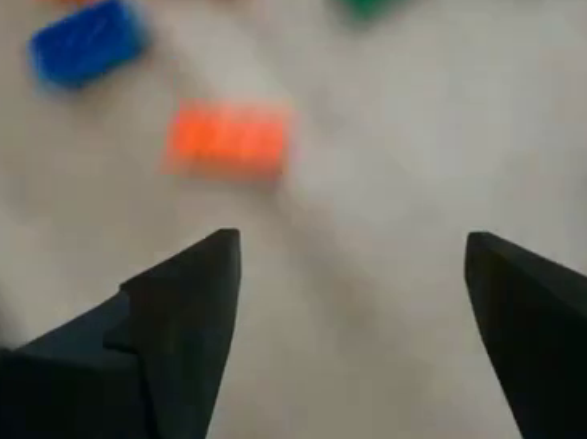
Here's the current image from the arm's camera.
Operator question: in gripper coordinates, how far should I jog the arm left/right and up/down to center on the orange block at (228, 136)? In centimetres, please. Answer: 5.4 cm to the left / 3.2 cm down
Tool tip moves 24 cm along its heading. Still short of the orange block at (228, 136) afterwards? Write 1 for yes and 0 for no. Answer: 0
